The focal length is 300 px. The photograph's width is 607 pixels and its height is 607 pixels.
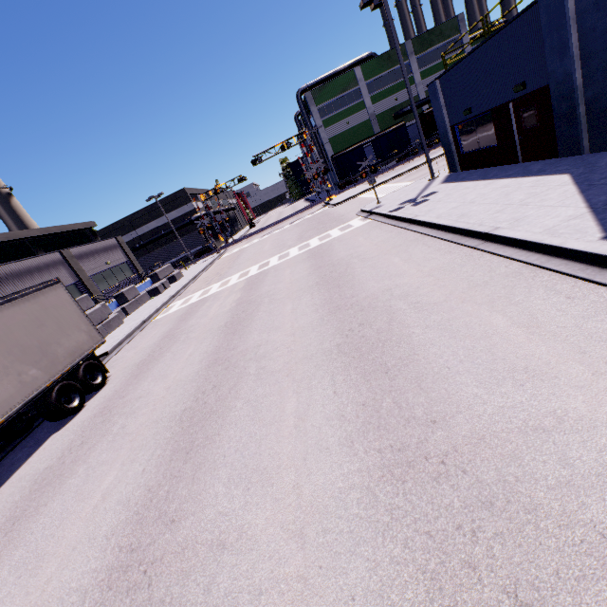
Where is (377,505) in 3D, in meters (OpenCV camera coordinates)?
(0.77, 2.12, 3.20)

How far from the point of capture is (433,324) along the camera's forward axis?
222 inches

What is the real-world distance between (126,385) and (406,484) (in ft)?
31.9

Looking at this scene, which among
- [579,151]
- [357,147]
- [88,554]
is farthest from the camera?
[357,147]

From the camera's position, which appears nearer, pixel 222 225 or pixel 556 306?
pixel 556 306

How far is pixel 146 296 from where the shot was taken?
88.3 feet

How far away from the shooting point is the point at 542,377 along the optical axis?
12.1 ft

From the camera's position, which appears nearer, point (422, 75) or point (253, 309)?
point (253, 309)

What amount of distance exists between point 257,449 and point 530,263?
6.17 meters

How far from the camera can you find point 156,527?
13.8 ft

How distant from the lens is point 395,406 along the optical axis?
4.29 metres

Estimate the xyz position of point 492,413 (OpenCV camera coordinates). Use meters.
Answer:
(2.22, 1.29, 3.56)

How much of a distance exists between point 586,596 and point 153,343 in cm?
1431

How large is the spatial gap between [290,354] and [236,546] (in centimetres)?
395

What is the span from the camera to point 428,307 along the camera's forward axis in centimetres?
626

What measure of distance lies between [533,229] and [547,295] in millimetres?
2609

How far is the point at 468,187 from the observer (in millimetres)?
13109

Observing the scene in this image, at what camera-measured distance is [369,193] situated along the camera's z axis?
29766mm

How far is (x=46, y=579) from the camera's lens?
4211 mm

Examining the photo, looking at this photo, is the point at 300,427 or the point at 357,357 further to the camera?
the point at 357,357

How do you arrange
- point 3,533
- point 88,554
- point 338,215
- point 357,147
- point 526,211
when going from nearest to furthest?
point 88,554, point 3,533, point 526,211, point 338,215, point 357,147

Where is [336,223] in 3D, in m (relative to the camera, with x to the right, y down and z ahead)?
(2.37, -5.81, 21.98)

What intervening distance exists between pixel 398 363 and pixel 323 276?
265 inches
